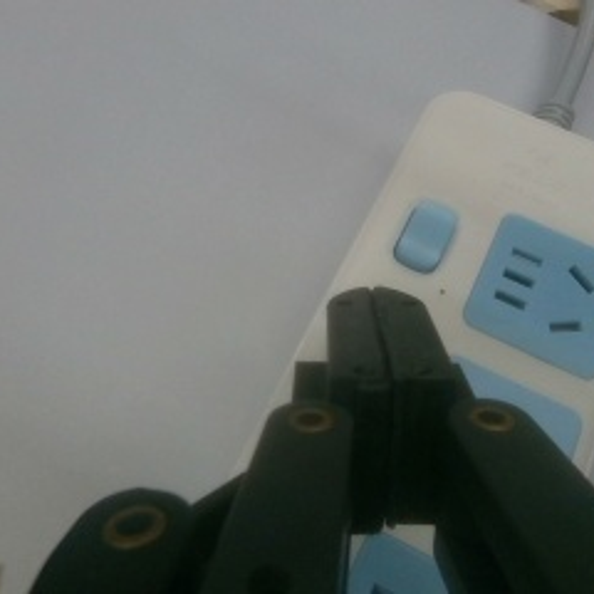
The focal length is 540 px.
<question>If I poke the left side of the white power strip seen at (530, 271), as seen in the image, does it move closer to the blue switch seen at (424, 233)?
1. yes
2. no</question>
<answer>2. no</answer>
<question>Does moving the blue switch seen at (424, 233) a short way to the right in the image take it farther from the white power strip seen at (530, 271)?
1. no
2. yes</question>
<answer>1. no</answer>
